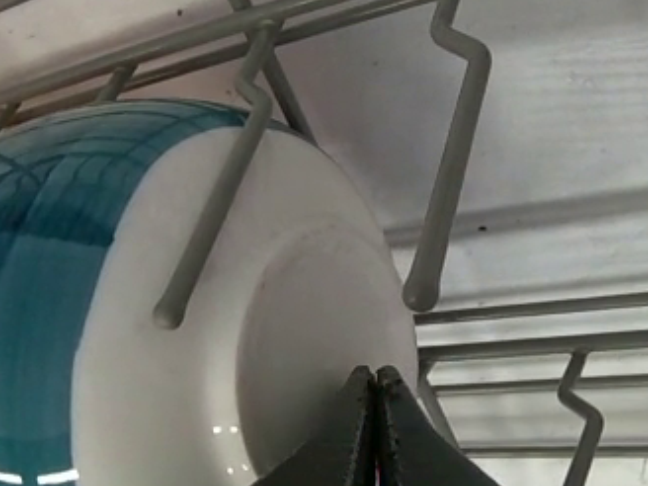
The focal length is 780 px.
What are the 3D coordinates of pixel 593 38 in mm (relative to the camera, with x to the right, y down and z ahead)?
(66, -50, 186)

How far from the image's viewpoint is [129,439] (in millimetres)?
119

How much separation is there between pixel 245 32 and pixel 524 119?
0.077m

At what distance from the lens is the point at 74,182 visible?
0.134 metres

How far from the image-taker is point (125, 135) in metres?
0.142

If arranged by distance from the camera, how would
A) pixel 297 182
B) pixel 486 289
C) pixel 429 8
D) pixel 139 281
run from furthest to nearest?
pixel 486 289
pixel 429 8
pixel 297 182
pixel 139 281

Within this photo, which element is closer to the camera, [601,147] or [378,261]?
[378,261]

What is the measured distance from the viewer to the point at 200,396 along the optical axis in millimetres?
123

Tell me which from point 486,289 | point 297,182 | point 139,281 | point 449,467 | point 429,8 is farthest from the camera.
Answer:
point 486,289

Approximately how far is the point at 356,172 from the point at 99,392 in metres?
0.131

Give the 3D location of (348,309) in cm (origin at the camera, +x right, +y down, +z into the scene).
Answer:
(0.5, 1.3, 14.8)

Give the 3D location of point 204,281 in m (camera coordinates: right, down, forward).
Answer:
(-0.019, 0.006, 0.127)

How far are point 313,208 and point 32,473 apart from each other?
0.066 metres

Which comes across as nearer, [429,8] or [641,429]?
[429,8]

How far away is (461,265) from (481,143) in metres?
0.044

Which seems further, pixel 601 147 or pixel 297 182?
pixel 601 147

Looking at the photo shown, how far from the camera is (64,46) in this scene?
24.6 centimetres

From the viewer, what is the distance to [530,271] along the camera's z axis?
232 millimetres

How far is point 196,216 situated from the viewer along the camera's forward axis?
0.132 m

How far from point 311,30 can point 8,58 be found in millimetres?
106

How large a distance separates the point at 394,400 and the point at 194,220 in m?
0.044

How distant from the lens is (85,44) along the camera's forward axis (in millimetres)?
242

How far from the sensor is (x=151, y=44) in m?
0.220
